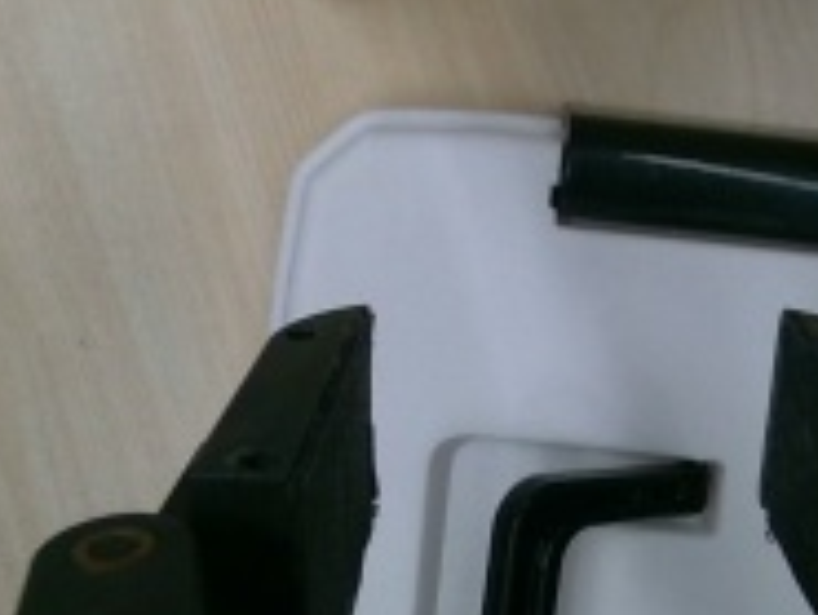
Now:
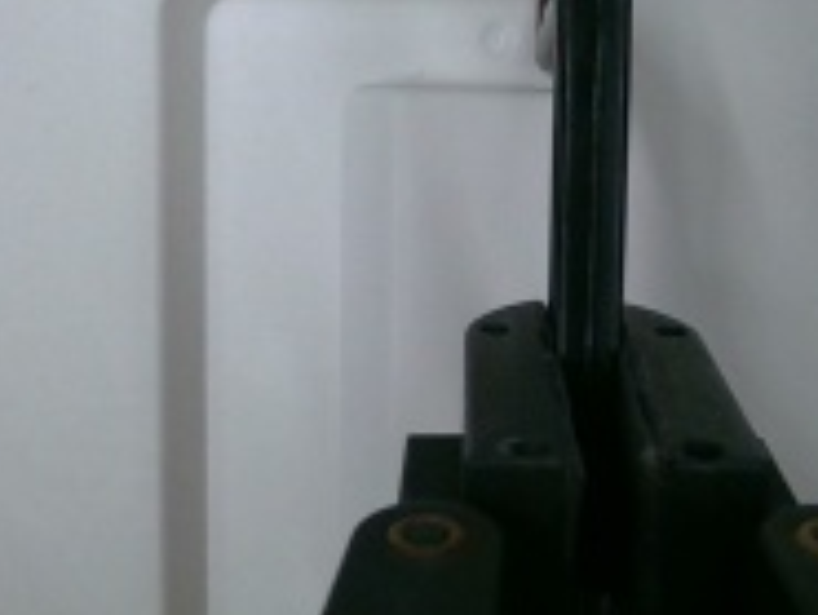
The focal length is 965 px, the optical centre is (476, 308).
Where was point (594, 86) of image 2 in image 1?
moved
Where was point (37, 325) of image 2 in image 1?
out of view
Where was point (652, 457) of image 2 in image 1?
on the gripper
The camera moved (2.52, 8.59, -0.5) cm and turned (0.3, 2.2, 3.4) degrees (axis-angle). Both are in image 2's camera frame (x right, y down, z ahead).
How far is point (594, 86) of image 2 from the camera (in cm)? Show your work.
In image 1: it moved, so can't triangulate
Estimated depth ≈ 8.8 cm
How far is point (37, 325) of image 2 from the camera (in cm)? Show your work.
In image 1: out of view, so can't triangulate
Estimated depth ≈ 21.4 cm
